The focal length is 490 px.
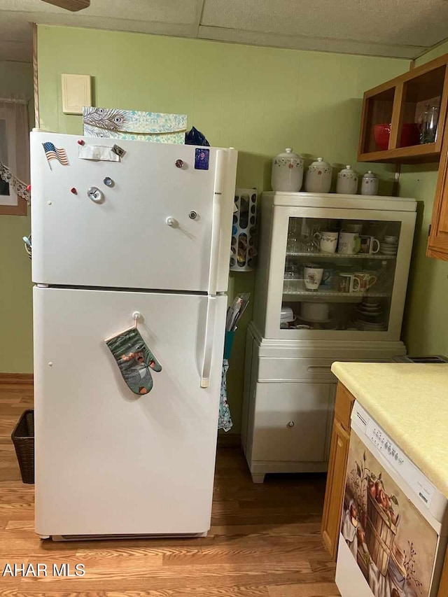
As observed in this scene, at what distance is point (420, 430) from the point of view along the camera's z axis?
1.32m

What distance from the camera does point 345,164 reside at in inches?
104

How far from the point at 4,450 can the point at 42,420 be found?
3.49 ft

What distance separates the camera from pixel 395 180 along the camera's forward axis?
2654 mm

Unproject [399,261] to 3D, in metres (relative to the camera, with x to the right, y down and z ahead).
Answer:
(0.87, -0.18, 2.42)

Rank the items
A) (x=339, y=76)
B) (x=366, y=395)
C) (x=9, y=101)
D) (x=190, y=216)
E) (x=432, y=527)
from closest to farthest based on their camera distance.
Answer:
(x=432, y=527), (x=366, y=395), (x=190, y=216), (x=339, y=76), (x=9, y=101)

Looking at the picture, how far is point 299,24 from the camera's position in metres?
2.12

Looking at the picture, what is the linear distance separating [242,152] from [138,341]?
1230 mm

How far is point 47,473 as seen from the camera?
196 cm

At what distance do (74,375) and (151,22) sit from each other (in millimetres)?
1585

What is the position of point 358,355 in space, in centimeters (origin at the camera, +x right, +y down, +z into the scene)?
(68, 29, 249)

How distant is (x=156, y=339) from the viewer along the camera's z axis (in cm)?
189

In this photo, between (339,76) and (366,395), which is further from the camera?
(339,76)

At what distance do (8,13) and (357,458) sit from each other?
2355 millimetres

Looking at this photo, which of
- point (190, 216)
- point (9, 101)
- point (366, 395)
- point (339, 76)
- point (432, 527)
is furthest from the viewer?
point (9, 101)

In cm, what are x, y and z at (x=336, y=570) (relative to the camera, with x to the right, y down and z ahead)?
(42, 101, 182)

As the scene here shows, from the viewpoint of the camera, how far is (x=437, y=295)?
7.39 feet

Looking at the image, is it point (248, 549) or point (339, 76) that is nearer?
point (248, 549)

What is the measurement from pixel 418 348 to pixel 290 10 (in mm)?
1632

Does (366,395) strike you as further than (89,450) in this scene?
No

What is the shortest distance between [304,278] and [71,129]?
1385 mm

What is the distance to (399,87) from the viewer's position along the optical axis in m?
2.10

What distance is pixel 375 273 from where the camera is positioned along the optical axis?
2553 millimetres
